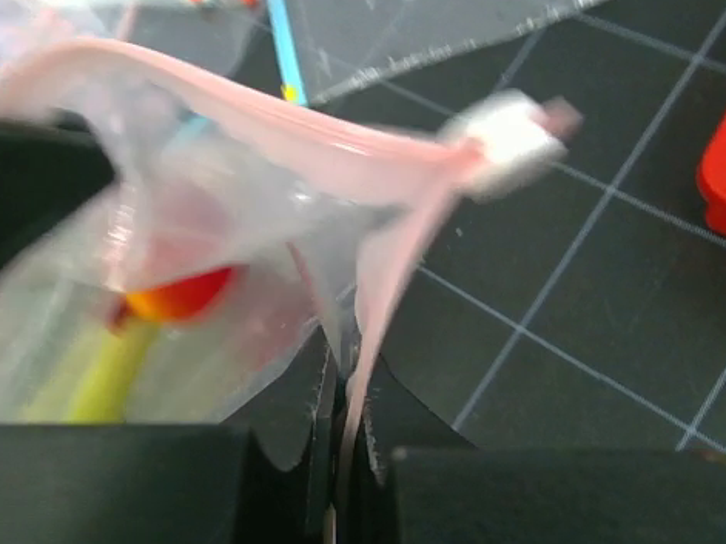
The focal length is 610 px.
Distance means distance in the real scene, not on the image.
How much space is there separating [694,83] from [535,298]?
0.18m

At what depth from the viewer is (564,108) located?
413mm

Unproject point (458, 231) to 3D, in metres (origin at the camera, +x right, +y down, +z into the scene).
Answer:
(0.064, -0.027, 0.408)

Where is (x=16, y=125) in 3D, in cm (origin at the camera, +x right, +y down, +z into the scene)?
(-7.2, -3.0, 12.3)

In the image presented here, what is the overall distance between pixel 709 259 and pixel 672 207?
0.04 meters

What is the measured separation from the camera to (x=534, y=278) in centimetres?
38.6

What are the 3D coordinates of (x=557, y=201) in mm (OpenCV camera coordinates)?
(127, -46, 396)

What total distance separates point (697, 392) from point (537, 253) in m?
0.12

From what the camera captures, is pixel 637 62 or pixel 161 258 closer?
pixel 161 258

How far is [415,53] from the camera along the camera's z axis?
45.6cm

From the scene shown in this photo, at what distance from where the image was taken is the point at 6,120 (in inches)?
4.86

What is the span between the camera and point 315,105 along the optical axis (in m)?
0.47

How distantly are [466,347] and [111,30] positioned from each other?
0.43 m

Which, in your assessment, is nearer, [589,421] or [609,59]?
[589,421]

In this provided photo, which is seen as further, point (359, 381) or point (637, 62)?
point (637, 62)

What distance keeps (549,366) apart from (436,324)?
74mm

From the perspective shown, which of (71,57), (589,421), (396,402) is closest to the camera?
(396,402)

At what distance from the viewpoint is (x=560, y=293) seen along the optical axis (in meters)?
0.38

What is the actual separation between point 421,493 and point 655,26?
46.4 centimetres

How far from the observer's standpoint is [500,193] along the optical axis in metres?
0.41

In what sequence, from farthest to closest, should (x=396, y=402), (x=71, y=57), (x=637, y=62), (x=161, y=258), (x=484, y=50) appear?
(x=484, y=50)
(x=637, y=62)
(x=161, y=258)
(x=71, y=57)
(x=396, y=402)

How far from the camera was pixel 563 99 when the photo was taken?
41.5cm

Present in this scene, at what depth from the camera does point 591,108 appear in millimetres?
408
